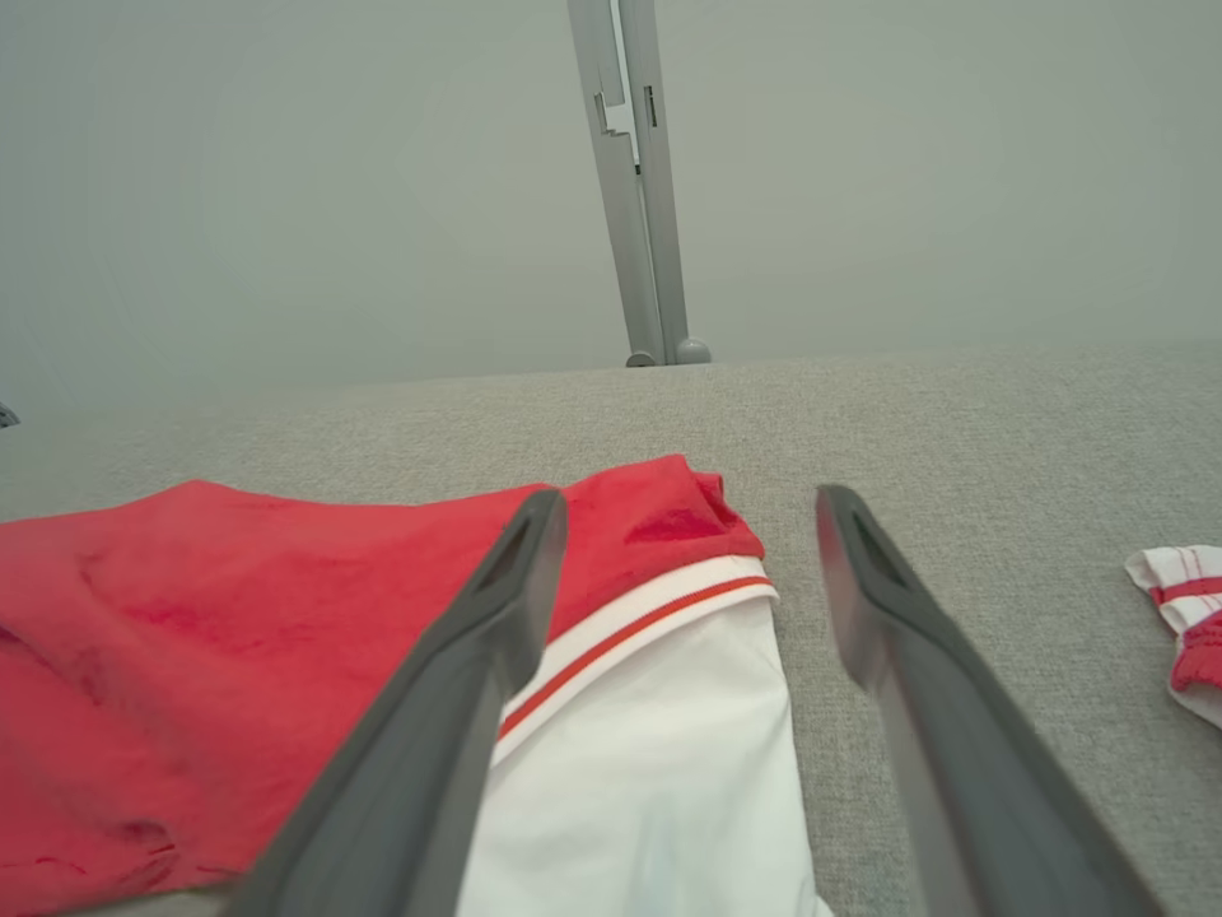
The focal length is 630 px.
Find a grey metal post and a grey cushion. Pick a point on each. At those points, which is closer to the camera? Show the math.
Grey metal post: at (637, 180), depth: about 63.1 cm
Grey cushion: at (999, 420), depth: about 31.5 cm
Depths: 31.5 < 63.1
Closer to the camera: grey cushion
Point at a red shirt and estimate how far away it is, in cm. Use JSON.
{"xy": [110, 611], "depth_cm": 19.2}
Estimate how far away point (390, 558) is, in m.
0.213
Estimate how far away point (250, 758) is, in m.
0.164
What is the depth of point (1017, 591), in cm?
22.3
